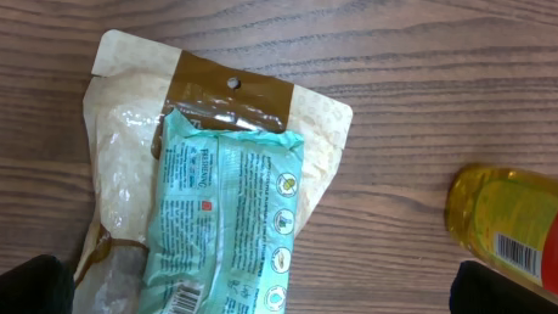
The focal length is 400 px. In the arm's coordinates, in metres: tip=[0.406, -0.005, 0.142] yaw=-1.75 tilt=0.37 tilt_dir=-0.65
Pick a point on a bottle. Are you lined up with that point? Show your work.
Bottle: pixel (529, 223)
Where the gripper would land: (217, 181)
Error right in the picture ≈ 0.167 m
Error up in the picture ≈ -0.026 m
Picture right, in the arm's axes = (cos(yaw), sin(yaw)) = (cos(-1.75), sin(-1.75)) = (-0.178, -0.984)
Picture up, in the arm's axes = (-sin(yaw), cos(yaw)) = (0.984, -0.178)
Move = error right × picture right + error up × picture up = 0.167 × (-0.178, -0.984) + (-0.026) × (0.984, -0.178) = (-0.055, -0.160) m
Target = tip + move = (0.406, -0.005) + (-0.055, -0.160) = (0.351, -0.165) m
Distance to move = √((-0.055)² + (-0.160)²) = 0.169 m
Lined up (within 0.02 m)? 0.169 ≥ 0.02, so no
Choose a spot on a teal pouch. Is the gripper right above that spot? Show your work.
Teal pouch: pixel (213, 297)
Where the gripper would land: (217, 181)
Error right in the picture ≈ -0.004 m
Error up in the picture ≈ -0.059 m
Picture right, in the arm's axes = (cos(yaw), sin(yaw)) = (cos(-1.75), sin(-1.75)) = (-0.178, -0.984)
Picture up, in the arm's axes = (-sin(yaw), cos(yaw)) = (0.984, -0.178)
Move = error right × picture right + error up × picture up = -0.004 × (-0.178, -0.984) + (-0.059) × (0.984, -0.178) = (-0.057, 0.014) m
Target = tip + move = (0.406, -0.005) + (-0.057, 0.014) = (0.349, 0.009) m
Distance to move = √((-0.057)² + 0.014²) = 0.059 m
Lined up (within 0.02 m)? 0.059 ≥ 0.02, so no
